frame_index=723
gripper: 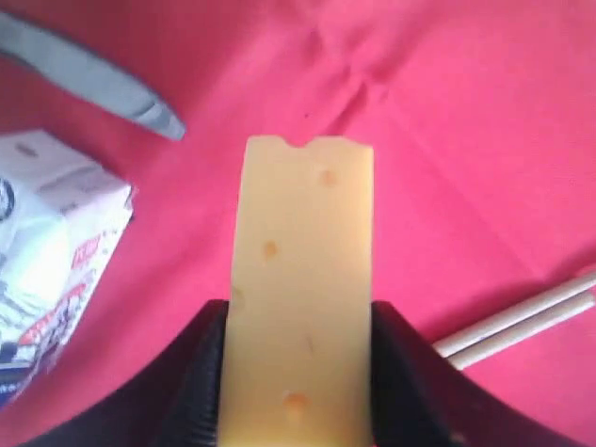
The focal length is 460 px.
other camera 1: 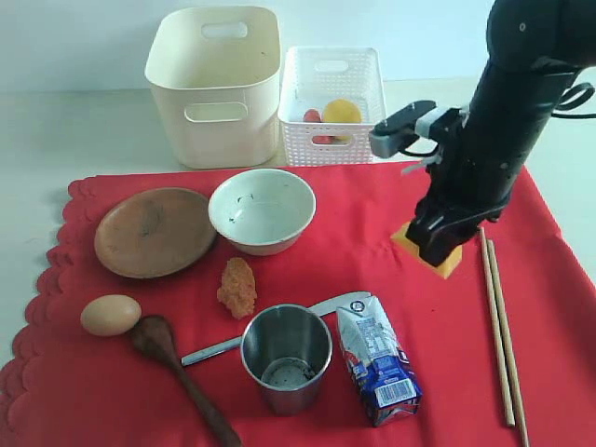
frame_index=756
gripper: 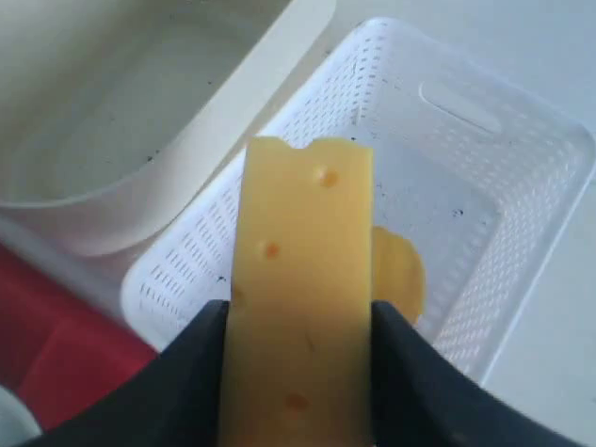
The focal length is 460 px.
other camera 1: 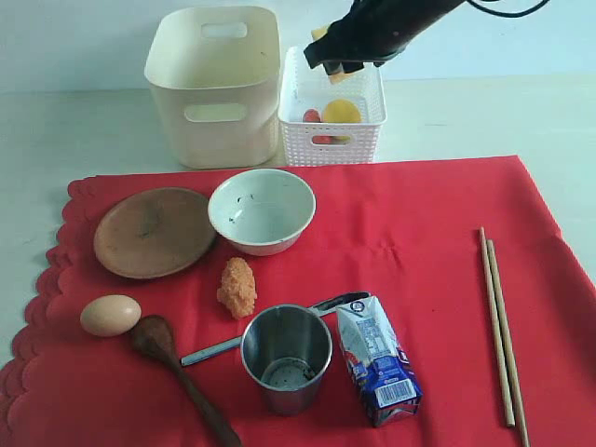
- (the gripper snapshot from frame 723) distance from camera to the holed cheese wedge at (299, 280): 98 mm
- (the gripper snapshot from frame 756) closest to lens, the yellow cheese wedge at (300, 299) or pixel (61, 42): The yellow cheese wedge at (300, 299)
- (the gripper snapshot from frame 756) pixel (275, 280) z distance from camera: 103 mm
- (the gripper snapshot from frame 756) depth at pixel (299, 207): 108 mm
